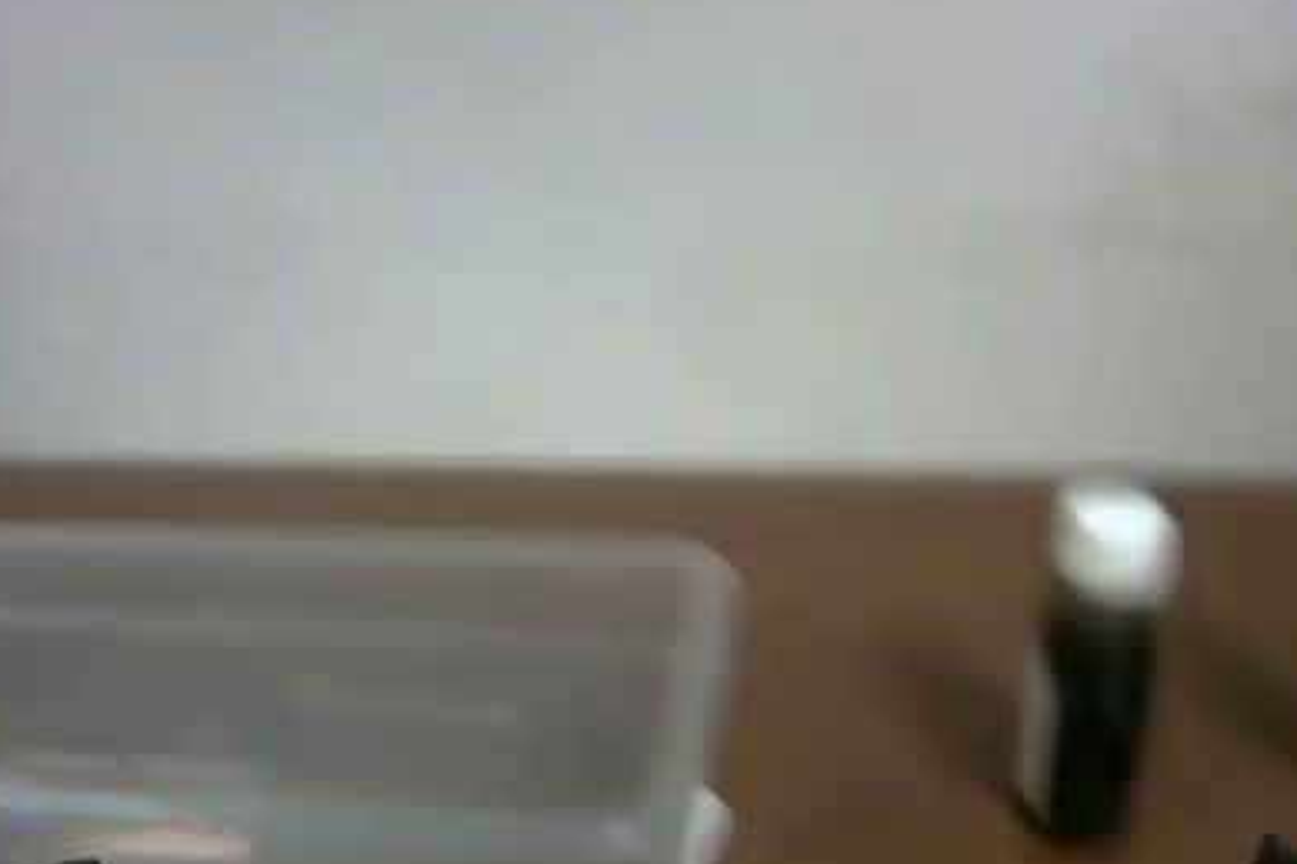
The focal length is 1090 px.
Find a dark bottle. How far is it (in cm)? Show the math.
Location: (1111, 528)
Edges: (1036, 653), (1150, 674)
Span in the image = sqrt((1150 - 1036)^2 + (674 - 653)^2) = 116 px
Actual span ≈ 3.3 cm
Distance = focal length * actual span / span in the image = 1090 * 3.3 / 116 = 31.0 cm
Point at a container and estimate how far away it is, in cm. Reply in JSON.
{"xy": [365, 732], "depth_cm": 38.3}
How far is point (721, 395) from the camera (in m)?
0.635
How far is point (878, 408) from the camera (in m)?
0.620
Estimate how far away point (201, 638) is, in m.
0.378
